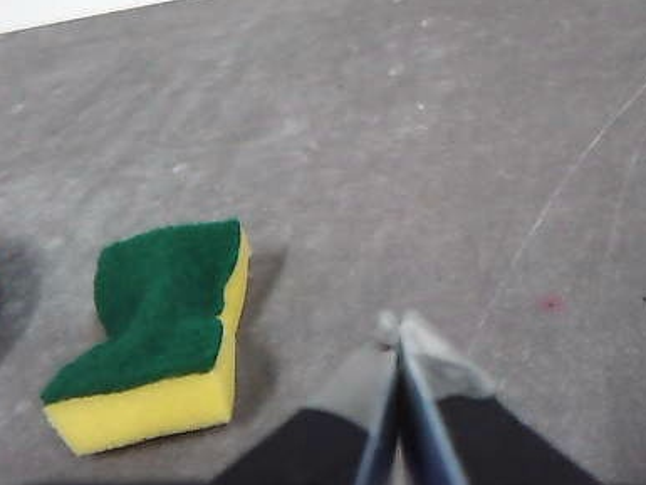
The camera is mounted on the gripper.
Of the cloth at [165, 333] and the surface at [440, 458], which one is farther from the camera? cloth at [165, 333]
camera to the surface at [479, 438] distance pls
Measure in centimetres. 8.9
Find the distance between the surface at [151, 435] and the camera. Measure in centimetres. 29.7
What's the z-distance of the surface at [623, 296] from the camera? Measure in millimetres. 294
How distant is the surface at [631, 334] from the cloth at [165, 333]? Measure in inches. 7.0
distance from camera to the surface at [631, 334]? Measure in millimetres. 278
